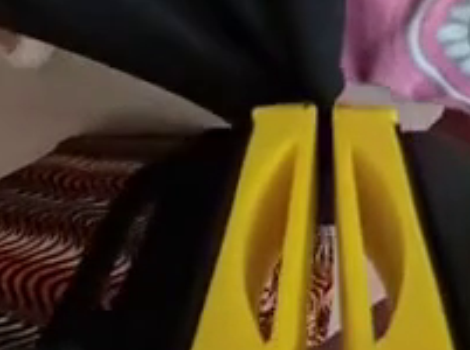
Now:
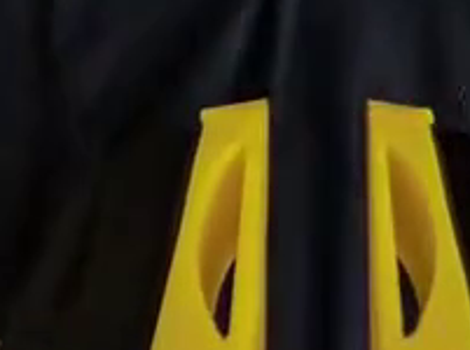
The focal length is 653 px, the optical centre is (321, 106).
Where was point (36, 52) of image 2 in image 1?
out of view
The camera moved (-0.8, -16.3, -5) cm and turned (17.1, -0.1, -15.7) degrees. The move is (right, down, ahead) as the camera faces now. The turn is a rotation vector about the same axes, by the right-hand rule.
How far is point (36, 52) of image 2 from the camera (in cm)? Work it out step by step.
Same point in image 1: out of view, so can't triangulate
Estimated depth ≈ 30.3 cm
